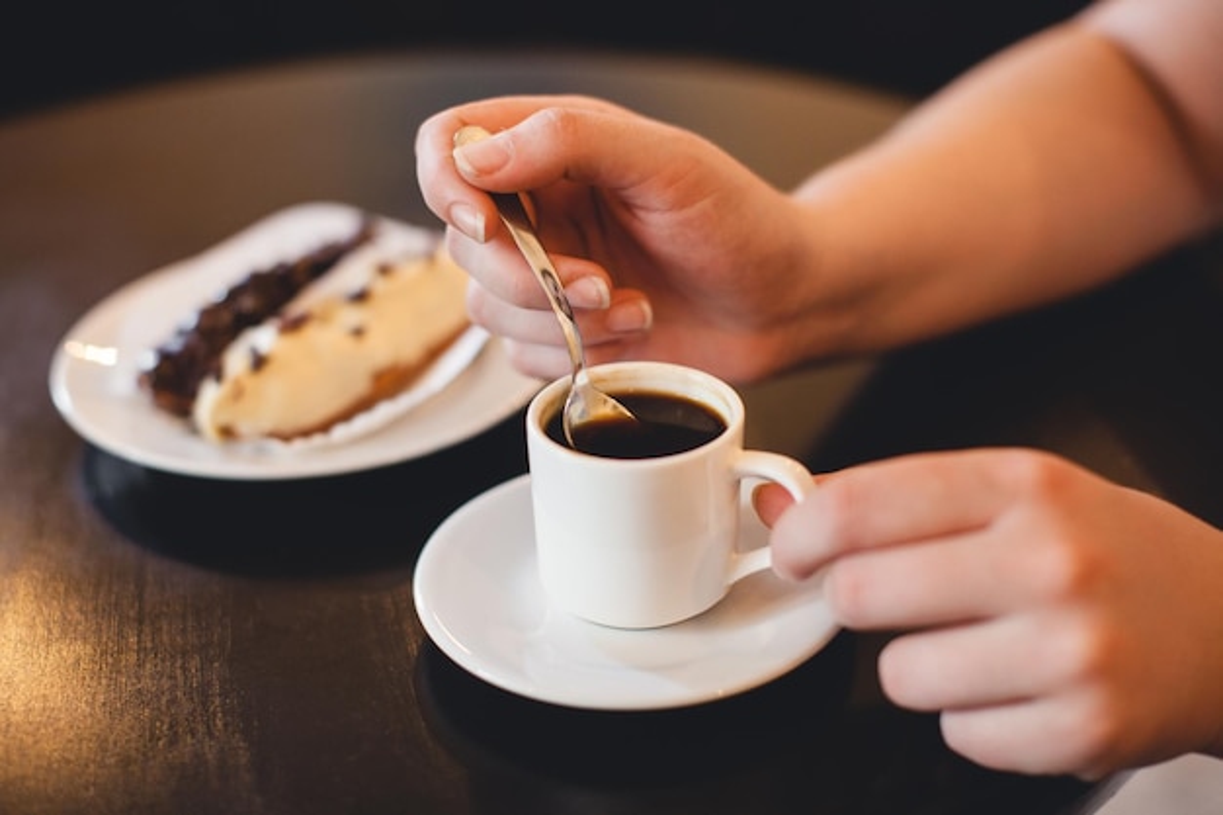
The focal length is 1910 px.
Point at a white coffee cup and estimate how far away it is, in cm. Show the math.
Location: (647, 507)
Endpoints: (549, 599), (743, 417)
Apparent size = sqrt((743 - 549)^2 + (599 - 417)^2) = 266 px
Physical size: about 7.2 cm
Distance = focal length * physical size / apparent size = 1910 * 7.2 / 266 = 51.7 cm
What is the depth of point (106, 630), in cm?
55.6
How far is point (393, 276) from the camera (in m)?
0.73
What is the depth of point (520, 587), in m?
0.55
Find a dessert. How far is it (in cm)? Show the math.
Location: (313, 341)
Endpoints: (157, 403), (465, 278)
Apparent size = sqrt((465 - 157)^2 + (403 - 278)^2) = 332 px
Physical size: about 12.3 cm
Distance = focal length * physical size / apparent size = 1910 * 12.3 / 332 = 70.8 cm
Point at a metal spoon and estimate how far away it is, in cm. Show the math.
Location: (549, 282)
Endpoints: (475, 126), (600, 419)
Apparent size = sqrt((600 - 475)^2 + (419 - 126)^2) = 319 px
Physical size: about 9.3 cm
Distance = focal length * physical size / apparent size = 1910 * 9.3 / 319 = 55.7 cm
